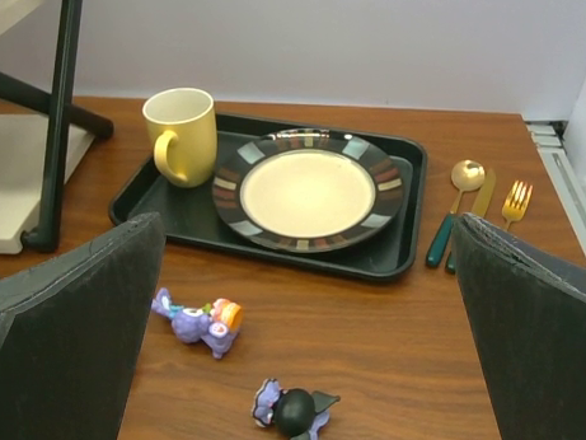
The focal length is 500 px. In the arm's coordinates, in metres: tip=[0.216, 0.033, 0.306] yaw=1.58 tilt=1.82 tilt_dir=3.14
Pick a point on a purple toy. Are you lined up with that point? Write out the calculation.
Purple toy: pixel (300, 412)
Spot straight below the gripper: below the image
Offset right in the image ≈ -0.011 m
Offset up in the image ≈ 0.079 m
Image right, in the arm's axes = (cos(yaw), sin(yaw)) = (cos(1.58), sin(1.58)) = (-0.009, 1.000)
Image up, in the arm's axes = (-sin(yaw), cos(yaw)) = (-1.000, -0.009)
Move = offset right * image right + offset up * image up = -0.011 * (-0.009, 1.000) + 0.079 * (-1.000, -0.009) = (-0.079, -0.012) m
Target = tip + move = (0.216, 0.033) + (-0.079, -0.012) = (0.137, 0.021) m
Distance to move = sqrt((-0.079)^2 + (-0.012)^2) = 0.080 m
Lined up (within 0.02 m)? 0.080 >= 0.02, so no
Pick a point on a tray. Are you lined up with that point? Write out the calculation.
Tray: pixel (381, 257)
Spot straight below the gripper: below the image
Offset right in the image ≈ 0.071 m
Offset up in the image ≈ 0.256 m
Image right, in the arm's axes = (cos(yaw), sin(yaw)) = (cos(1.58), sin(1.58)) = (-0.009, 1.000)
Image up, in the arm's axes = (-sin(yaw), cos(yaw)) = (-1.000, -0.009)
Move = offset right * image right + offset up * image up = 0.071 * (-0.009, 1.000) + 0.256 * (-1.000, -0.009) = (-0.257, 0.069) m
Target = tip + move = (0.216, 0.033) + (-0.257, 0.069) = (-0.041, 0.102) m
Distance to move = sqrt((-0.257)^2 + 0.069^2) = 0.266 m
Lined up (within 0.02 m)? 0.266 >= 0.02, so no
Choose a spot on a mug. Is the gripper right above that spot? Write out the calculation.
Mug: pixel (181, 122)
Spot straight below the gripper: below the image
Offset right in the image ≈ -0.142 m
Offset up in the image ≈ 0.358 m
Image right, in the arm's axes = (cos(yaw), sin(yaw)) = (cos(1.58), sin(1.58)) = (-0.009, 1.000)
Image up, in the arm's axes = (-sin(yaw), cos(yaw)) = (-1.000, -0.009)
Move = offset right * image right + offset up * image up = -0.142 * (-0.009, 1.000) + 0.358 * (-1.000, -0.009) = (-0.357, -0.145) m
Target = tip + move = (0.216, 0.033) + (-0.357, -0.145) = (-0.141, -0.112) m
Distance to move = sqrt((-0.357)^2 + (-0.145)^2) = 0.385 m
Lined up (within 0.02 m)? 0.385 >= 0.02, so no
